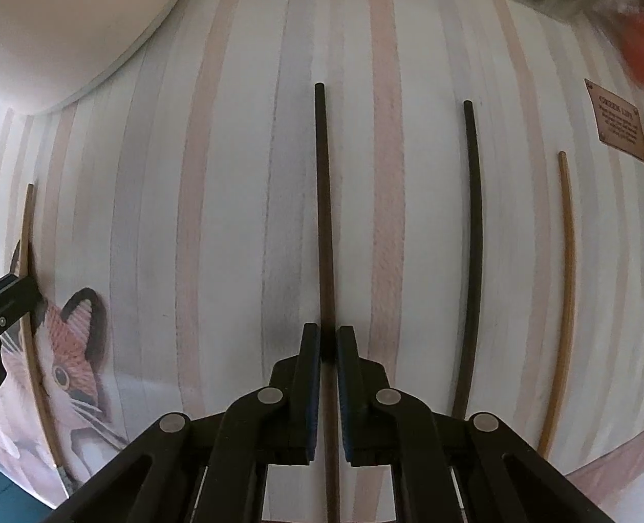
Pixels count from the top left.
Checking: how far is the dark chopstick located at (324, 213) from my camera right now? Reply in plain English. Around 4.6 inches.
